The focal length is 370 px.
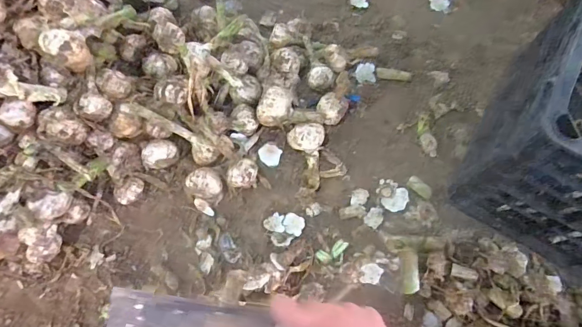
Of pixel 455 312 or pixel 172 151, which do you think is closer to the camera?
pixel 455 312

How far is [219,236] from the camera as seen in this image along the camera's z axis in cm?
53.4

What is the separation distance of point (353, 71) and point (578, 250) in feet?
1.285

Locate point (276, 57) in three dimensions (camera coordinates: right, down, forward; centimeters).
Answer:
(-2.3, -16.9, 59.2)

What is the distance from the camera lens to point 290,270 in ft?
1.652

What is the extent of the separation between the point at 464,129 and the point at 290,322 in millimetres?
431

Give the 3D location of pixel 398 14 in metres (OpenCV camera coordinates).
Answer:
(0.191, -0.265, 0.660)

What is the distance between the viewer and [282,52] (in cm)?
58.3

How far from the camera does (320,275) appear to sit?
0.508 m

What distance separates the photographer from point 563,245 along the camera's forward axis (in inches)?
18.39

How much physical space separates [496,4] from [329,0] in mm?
292

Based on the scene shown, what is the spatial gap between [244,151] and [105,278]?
279 mm

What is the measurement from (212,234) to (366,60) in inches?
14.74

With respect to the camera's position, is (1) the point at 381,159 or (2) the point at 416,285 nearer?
(2) the point at 416,285

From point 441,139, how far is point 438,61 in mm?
142

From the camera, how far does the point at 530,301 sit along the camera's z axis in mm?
455

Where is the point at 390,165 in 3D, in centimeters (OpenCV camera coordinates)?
(15.1, 0.3, 56.5)

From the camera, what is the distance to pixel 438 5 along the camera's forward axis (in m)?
0.661

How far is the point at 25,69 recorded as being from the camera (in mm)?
475

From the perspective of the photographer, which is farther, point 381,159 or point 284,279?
point 381,159

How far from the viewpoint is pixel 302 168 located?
0.570 metres
